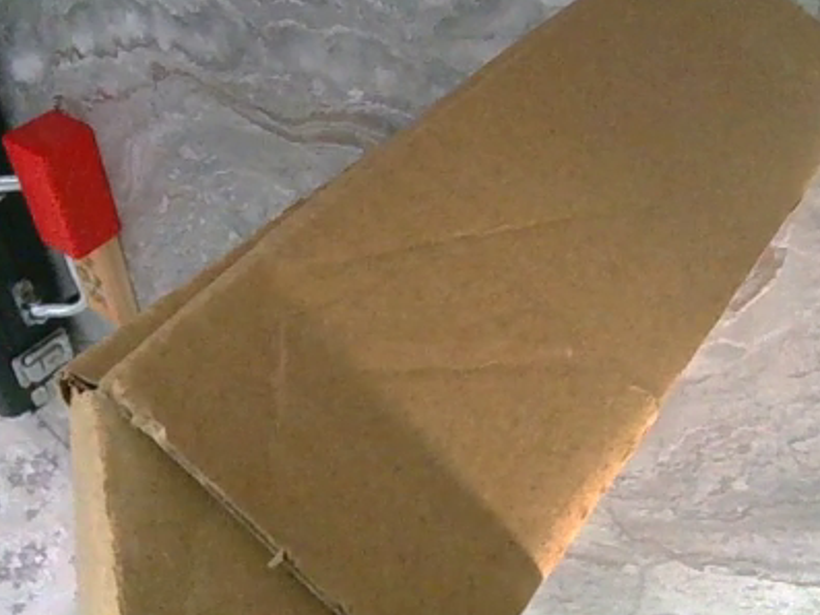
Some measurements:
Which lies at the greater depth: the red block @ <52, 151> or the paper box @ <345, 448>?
red block
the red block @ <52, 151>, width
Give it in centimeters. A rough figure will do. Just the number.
4
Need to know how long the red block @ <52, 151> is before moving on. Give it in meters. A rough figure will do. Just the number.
0.06
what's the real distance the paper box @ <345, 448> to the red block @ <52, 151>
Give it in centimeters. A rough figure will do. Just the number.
32
